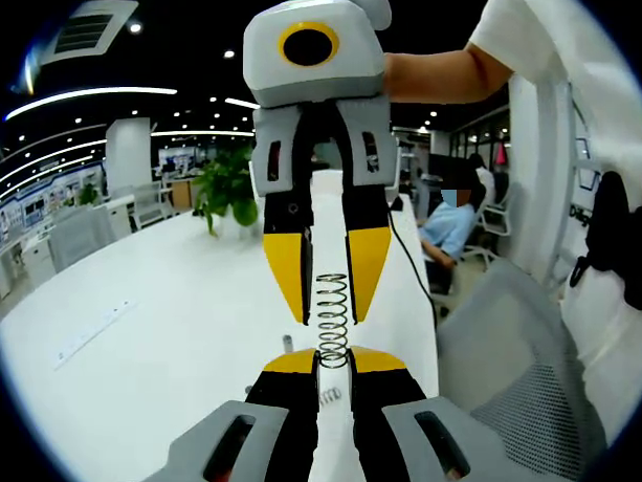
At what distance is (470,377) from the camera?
0.667 ft

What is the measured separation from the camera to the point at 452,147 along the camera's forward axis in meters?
4.975

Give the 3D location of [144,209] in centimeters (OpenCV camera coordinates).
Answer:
(-233.5, -43.2, 221.8)

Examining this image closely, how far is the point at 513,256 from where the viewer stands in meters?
1.745

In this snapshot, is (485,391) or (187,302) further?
(187,302)

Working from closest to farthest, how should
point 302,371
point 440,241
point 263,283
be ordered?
1. point 302,371
2. point 263,283
3. point 440,241

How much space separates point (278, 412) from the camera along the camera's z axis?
0.052 m

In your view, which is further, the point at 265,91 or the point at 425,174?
the point at 425,174

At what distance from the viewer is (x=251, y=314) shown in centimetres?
36.8

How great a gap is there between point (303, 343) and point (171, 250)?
1.890ft

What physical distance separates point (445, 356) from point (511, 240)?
2.451 metres

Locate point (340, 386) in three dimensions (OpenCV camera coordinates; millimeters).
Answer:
(24, 184, 238)

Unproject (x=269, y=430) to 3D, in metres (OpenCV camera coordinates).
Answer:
(-0.015, 0.052, 0.044)

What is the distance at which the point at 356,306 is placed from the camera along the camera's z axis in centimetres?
10.6

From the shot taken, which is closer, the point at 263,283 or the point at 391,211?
the point at 263,283

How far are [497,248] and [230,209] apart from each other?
9.184 ft

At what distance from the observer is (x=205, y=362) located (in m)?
0.257

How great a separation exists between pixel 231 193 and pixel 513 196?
2.688 m

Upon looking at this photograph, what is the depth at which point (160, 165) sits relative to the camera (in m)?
4.561

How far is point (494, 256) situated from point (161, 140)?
24.104 ft

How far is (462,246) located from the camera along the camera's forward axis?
0.891 meters

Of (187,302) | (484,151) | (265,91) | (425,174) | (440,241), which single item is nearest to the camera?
(265,91)

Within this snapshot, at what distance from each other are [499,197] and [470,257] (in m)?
0.839
